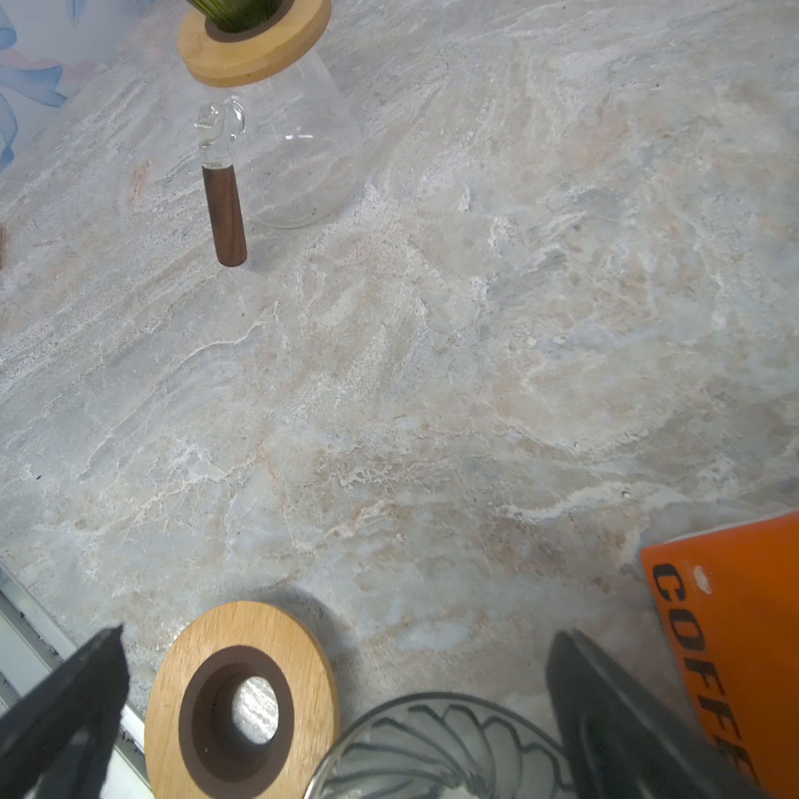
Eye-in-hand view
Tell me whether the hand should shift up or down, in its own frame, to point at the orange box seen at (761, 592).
down
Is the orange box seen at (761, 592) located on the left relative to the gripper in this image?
no
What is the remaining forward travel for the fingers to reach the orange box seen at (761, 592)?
1.7 in
